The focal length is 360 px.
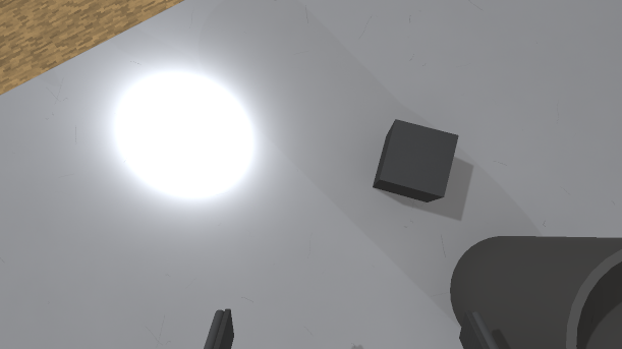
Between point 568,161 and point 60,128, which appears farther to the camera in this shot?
point 60,128

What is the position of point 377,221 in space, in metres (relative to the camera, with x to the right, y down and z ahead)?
(0.041, 0.029, 0.228)

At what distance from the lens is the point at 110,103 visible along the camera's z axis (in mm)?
251

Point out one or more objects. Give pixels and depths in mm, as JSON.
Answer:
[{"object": "block", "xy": [415, 162], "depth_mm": 197}, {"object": "mug", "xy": [551, 294], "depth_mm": 124}]

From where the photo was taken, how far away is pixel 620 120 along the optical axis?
22.9 centimetres

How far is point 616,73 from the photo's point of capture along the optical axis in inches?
9.21

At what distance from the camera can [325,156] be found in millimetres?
236

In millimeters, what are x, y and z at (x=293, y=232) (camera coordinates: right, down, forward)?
(-11, 37, 230)

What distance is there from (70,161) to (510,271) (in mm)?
269

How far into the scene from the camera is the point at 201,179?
9.39 inches

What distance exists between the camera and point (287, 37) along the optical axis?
0.824 feet

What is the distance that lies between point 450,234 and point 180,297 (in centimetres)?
17.2

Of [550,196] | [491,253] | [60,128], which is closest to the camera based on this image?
[491,253]

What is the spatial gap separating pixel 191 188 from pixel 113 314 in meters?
0.092

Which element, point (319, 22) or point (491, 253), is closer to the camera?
point (491, 253)

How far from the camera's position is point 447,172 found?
0.640 ft

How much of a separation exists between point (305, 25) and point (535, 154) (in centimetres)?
17.2

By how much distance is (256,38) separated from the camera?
0.252 m
